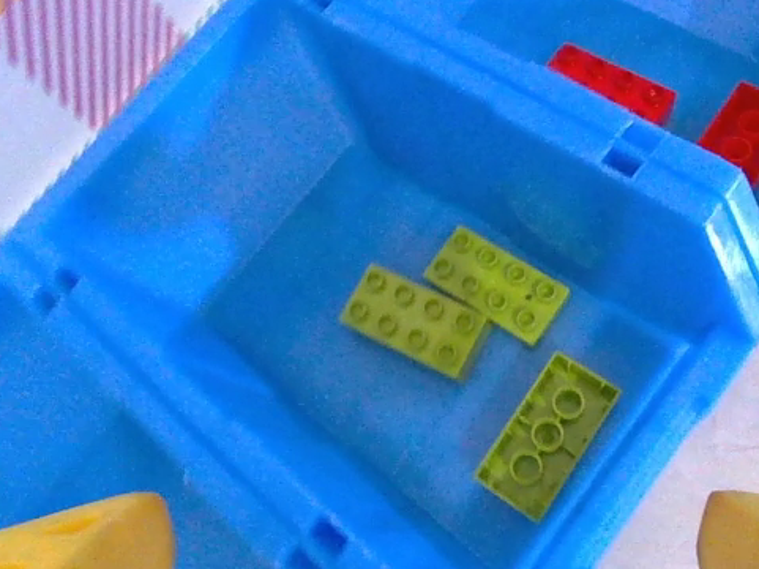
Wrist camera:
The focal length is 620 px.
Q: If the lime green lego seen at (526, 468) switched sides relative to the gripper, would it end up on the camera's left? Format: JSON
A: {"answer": "yes"}
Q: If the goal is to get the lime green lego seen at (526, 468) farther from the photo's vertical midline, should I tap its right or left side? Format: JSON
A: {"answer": "left"}
